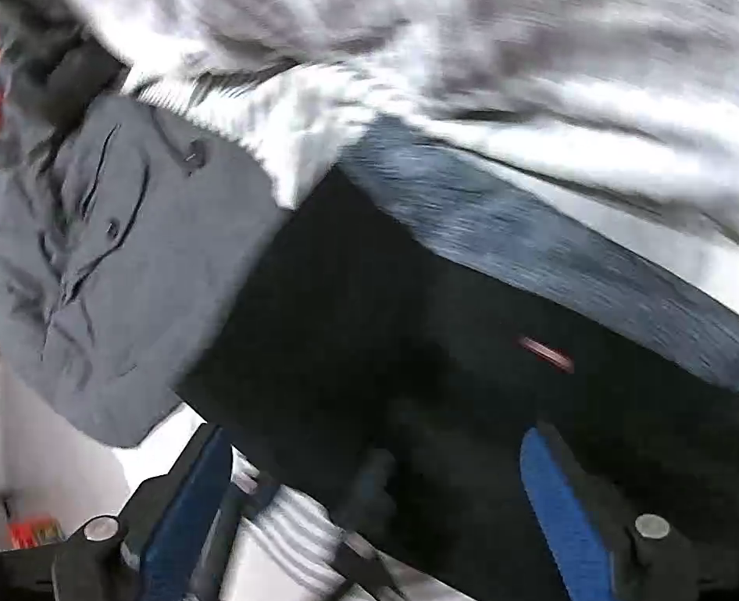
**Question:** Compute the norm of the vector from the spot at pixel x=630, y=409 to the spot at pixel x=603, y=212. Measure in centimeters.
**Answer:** ~10.3 cm

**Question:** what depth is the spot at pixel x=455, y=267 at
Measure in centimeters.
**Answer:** Depth: 23.6 cm.

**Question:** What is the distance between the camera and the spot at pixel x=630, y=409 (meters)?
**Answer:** It's about 0.190 m away.

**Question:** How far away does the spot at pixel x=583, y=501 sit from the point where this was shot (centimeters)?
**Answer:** 8.2 cm from the camera.

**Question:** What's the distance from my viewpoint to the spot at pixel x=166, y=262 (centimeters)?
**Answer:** 41.4 cm or so.

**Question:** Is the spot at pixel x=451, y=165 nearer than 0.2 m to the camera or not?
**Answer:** No

